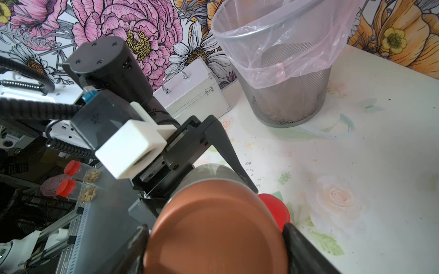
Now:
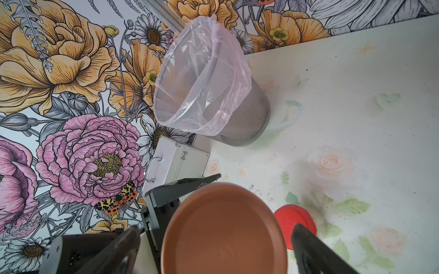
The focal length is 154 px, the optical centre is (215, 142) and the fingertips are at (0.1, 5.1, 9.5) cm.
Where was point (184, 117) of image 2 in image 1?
[243, 41]
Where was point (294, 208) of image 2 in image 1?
[279, 202]
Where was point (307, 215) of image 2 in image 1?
[287, 217]
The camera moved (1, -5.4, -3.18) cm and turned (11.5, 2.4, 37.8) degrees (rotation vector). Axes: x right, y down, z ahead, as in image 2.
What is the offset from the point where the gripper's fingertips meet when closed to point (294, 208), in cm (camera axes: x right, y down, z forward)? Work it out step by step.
Same point in image 1: (279, 202)
Lens distortion: small
Without the rotation = (279, 202) rotated by (-11.5, -2.4, -37.8) degrees = (310, 182)
Shift in y = 182 − 208 = -26 px
Pixels from centre = 182 − 142 = 40 px
Depth = (focal length × move down − pixels from centre × move ahead) ÷ shift = (154 × (-5.4) − 40 × (-3.18)) ÷ (-26) = (-831.6 − (-127.2)) ÷ (-26) = -704.4 ÷ (-26) = 27.1 cm
Right of the camera ≈ 13.9 cm
Down from the camera ≈ 10.8 cm
Offset = (right, down, depth) − fingertips = (13.9, 10.8, 27.1) − (0.1, 5.1, 9.5) = (13.8, 5.7, 17.6) cm
Would the fingertips close on that exact spot? no
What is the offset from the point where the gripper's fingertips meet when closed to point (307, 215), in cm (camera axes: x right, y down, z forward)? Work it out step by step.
Same point in image 1: (287, 217)
Lens distortion: small
Without the rotation = (287, 217) rotated by (-11.5, -2.4, -37.8) degrees = (328, 190)
Shift in y = 190 − 215 = -25 px
Pixels from centre = 190 − 142 = 48 px
Depth = (focal length × move down − pixels from centre × move ahead) ÷ shift = (154 × (-5.4) − 48 × (-3.18)) ÷ (-25) = (-831.6 − (-152.64)) ÷ (-25) = -678.96 ÷ (-25) = 27.2 cm
Right of the camera ≈ 16.3 cm
Down from the camera ≈ 11.9 cm
Offset = (right, down, depth) − fingertips = (16.3, 11.9, 27.2) − (0.1, 5.1, 9.5) = (16.2, 6.8, 17.7) cm
Would the fingertips close on that exact spot? no
